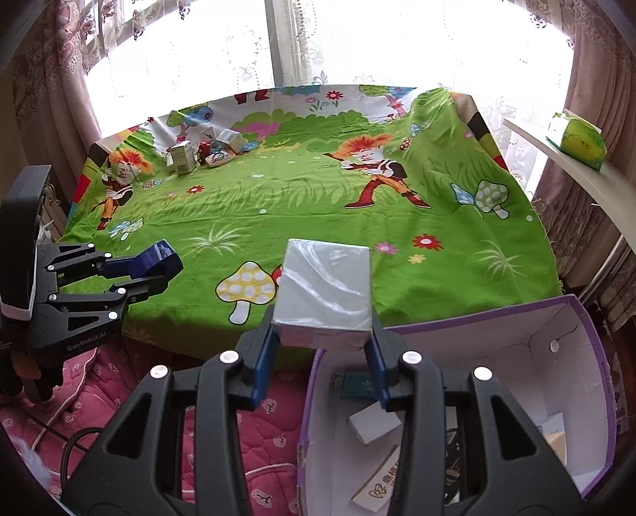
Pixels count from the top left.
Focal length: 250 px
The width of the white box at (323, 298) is 4 centimetres.
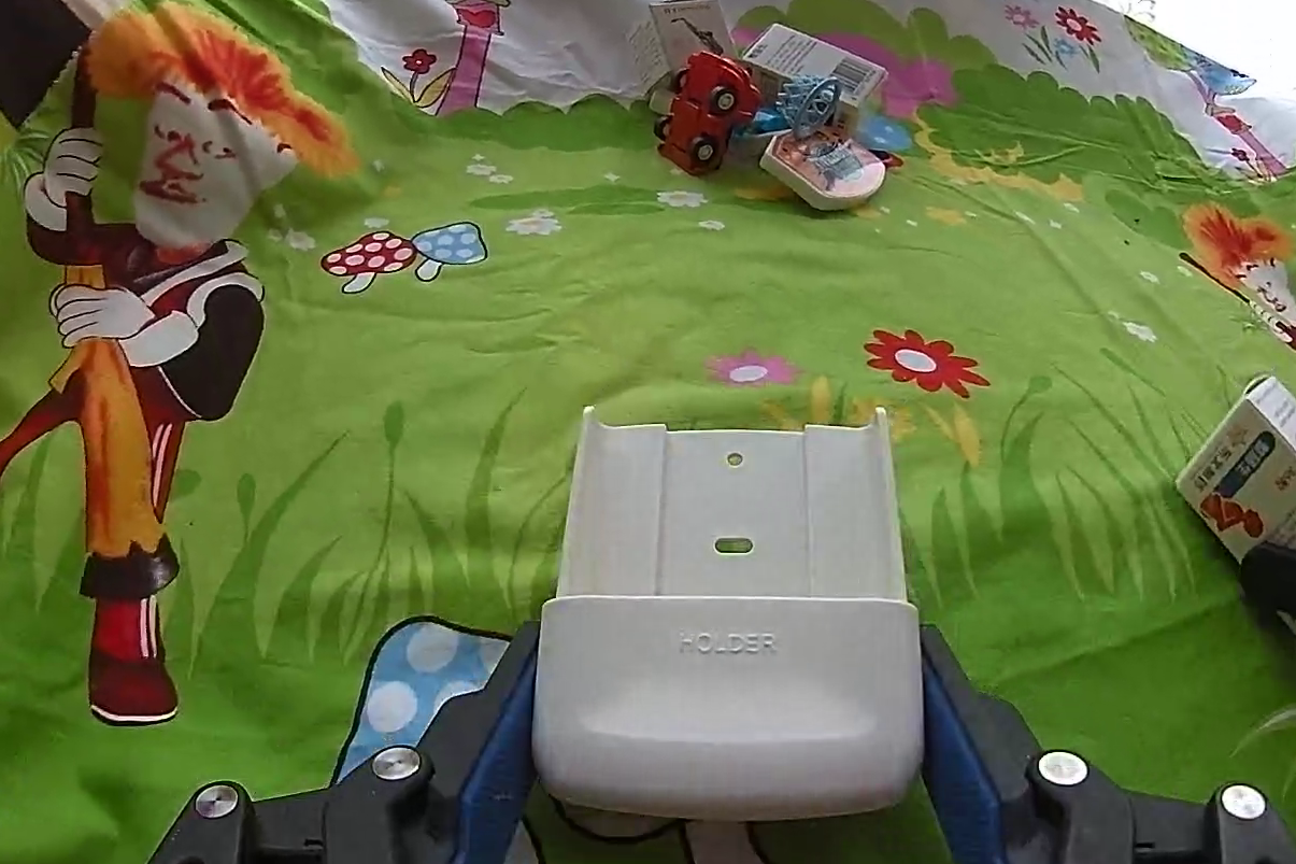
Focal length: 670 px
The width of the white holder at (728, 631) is 6 centimetres.
